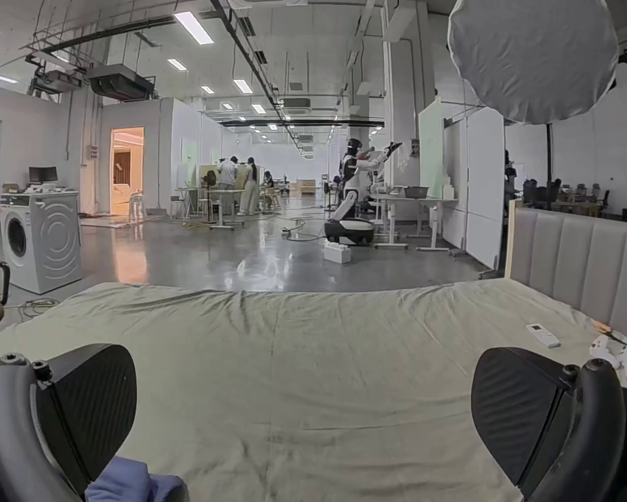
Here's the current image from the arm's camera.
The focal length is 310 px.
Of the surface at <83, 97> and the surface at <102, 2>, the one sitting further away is the surface at <83, 97>.
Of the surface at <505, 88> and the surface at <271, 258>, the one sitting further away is the surface at <271, 258>.
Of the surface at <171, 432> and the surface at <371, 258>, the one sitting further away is the surface at <371, 258>.
